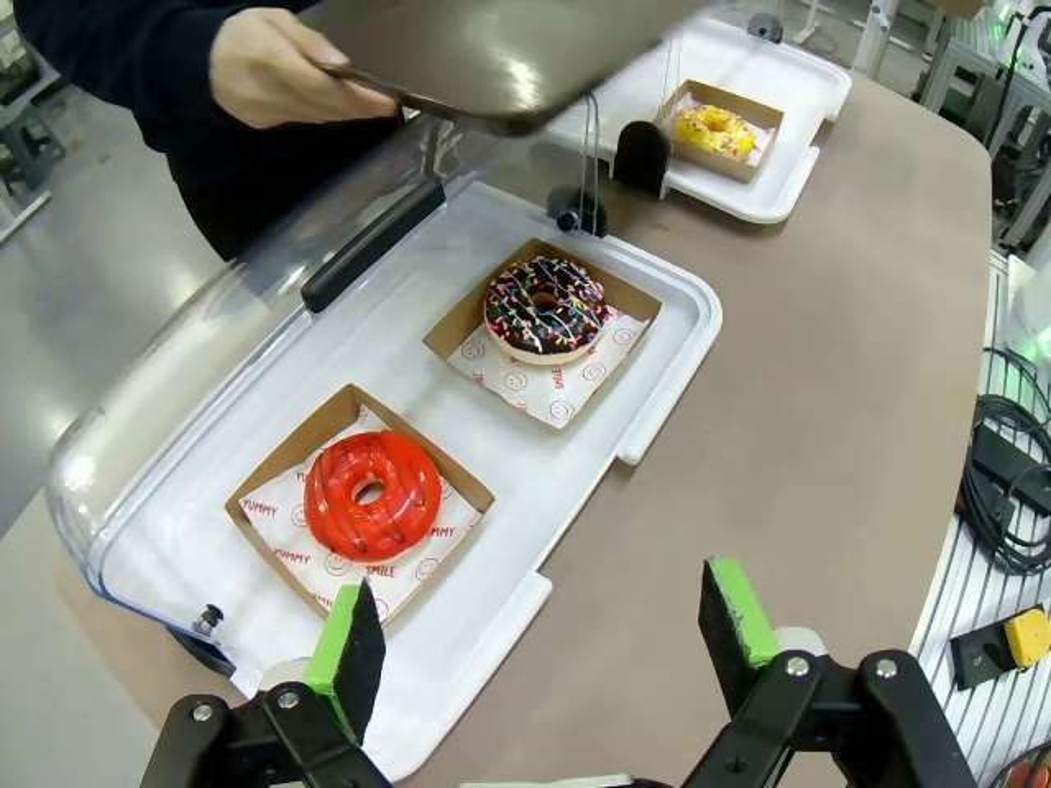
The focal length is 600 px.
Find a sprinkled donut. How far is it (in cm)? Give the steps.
Position in the image: (546, 307)
Opposite edges: (506, 271), (586, 351)
Size in pixels = sqrt((586 - 506)^2 + (351 - 271)^2) = 113 px
Physical size: about 9.1 cm
Depth = focal length * physical size / size in pixels = 600 * 9.1 / 113 = 48.3 cm
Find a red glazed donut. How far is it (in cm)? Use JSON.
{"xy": [370, 532], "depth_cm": 35.8}
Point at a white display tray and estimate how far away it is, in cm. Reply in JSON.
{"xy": [779, 74], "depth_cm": 70.9}
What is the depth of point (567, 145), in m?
0.426
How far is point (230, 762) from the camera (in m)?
0.080
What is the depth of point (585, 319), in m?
0.443
